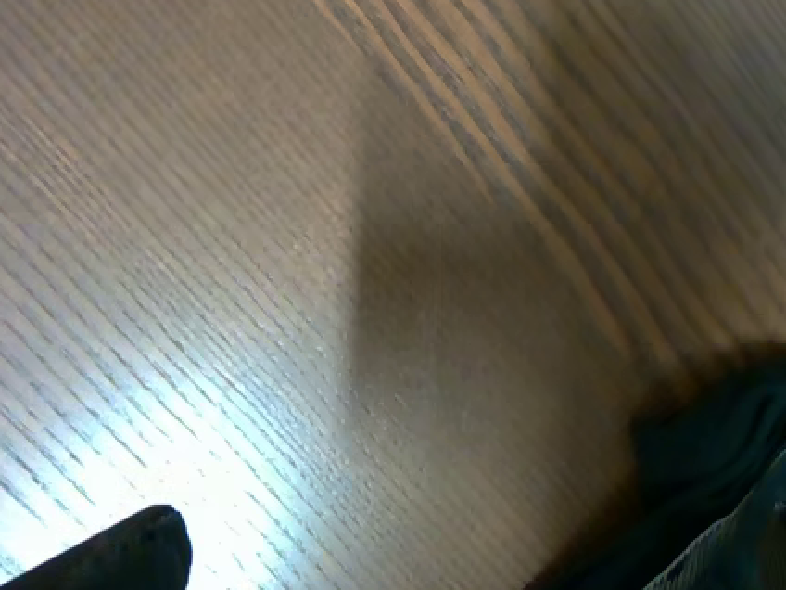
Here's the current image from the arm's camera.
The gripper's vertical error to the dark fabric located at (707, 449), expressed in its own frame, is 7.0 centimeters down.
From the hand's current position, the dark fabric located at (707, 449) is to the right.
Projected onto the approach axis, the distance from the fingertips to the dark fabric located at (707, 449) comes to 11.2 centimeters.
